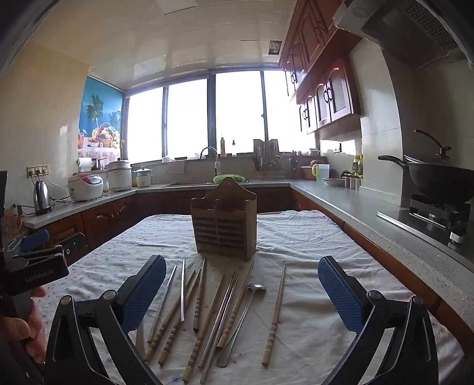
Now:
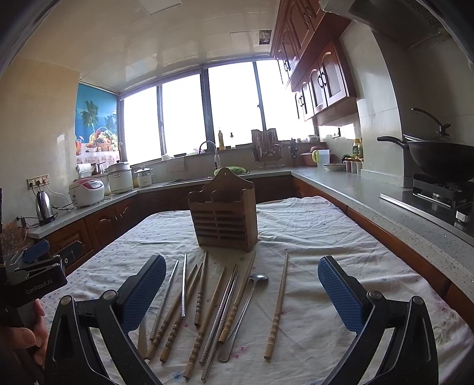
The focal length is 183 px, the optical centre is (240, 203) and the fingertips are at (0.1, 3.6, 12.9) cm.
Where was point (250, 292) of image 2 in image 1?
[248, 301]
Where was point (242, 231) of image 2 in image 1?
[242, 240]
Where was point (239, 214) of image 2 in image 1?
[241, 224]
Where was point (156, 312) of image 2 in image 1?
[154, 315]
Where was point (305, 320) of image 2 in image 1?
[302, 330]
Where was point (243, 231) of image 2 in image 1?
[243, 241]
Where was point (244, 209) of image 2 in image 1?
[246, 219]
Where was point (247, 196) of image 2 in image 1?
[250, 207]
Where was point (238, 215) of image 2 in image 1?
[239, 224]
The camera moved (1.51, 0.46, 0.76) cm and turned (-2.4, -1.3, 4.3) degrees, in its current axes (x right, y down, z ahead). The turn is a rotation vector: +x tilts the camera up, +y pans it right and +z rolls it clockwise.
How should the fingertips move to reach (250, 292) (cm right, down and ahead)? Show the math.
Match in image 1: (248, 301)
Lens distortion: too large to triangulate
Estimated depth ~ 26.6 cm
Right of the camera ~ 1.5 cm
Down from the camera ~ 14.3 cm
Offset = (right, down, depth) - fingertips = (1.5, 14.3, 26.6) - (0.1, 3.6, 12.9) = (1.4, 10.7, 13.7) cm
If I closed now, would that point be between the fingertips? no
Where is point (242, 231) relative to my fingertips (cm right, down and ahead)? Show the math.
Match in image 1: (242, 240)
Lens distortion: small
With the camera's turn undone = (242, 240) rotated by (2.4, 1.3, -4.3) degrees = (249, 232)
Disparity in x = 249 - 242 = 7 px, too small to triangulate
Estimated depth ~ 39.4 cm
Right of the camera = (x - centre x) * depth / focal length = (242 - 240) * 39.4 / 183 = 0.4 cm
Down from the camera = (y - centre y) * depth / focal length = (231 - 203) * 39.4 / 183 = 6.0 cm
Offset = (right, down, depth) - fingertips = (0.4, 6.0, 39.4) - (0.1, 3.6, 12.9) = (0.3, 2.4, 26.5) cm
If I closed now, would that point be between the fingertips? no
